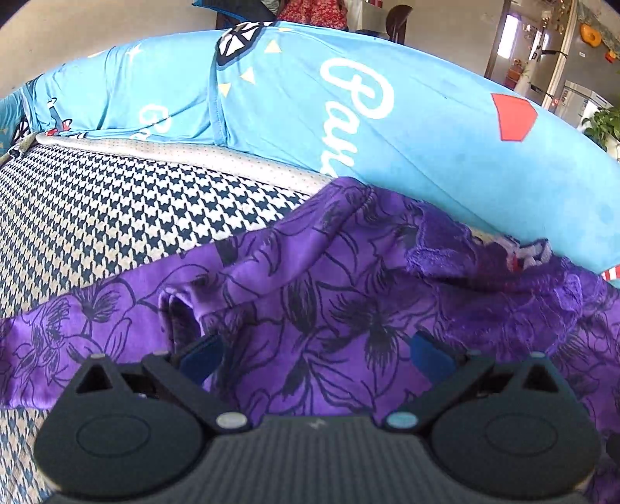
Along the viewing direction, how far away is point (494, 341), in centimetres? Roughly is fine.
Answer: Around 20 cm
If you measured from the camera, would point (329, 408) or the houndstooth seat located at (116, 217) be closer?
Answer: Point (329, 408)
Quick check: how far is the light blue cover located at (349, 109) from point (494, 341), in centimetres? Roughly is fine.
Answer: Around 26 cm
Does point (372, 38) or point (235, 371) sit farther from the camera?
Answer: Point (372, 38)
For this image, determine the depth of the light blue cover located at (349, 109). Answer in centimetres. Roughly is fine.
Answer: Around 27 cm
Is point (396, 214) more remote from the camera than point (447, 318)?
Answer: Yes
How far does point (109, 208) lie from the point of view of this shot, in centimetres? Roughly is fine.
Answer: Around 27 cm
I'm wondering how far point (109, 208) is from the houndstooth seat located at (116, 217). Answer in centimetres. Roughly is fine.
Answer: Around 3 cm
